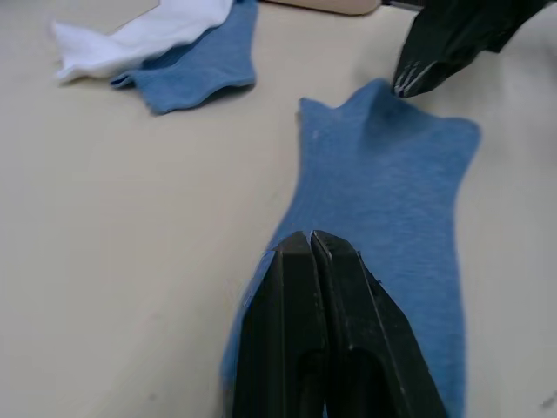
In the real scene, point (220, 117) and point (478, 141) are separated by 15.1 cm, point to point.
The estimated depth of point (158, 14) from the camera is 31.8 cm.
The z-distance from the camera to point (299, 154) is 19.0 cm.
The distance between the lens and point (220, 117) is 21.5 cm.
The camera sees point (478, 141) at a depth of 19.3 cm.
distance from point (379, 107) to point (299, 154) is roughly 6.1 cm
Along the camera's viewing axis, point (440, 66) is 15.8 cm out.
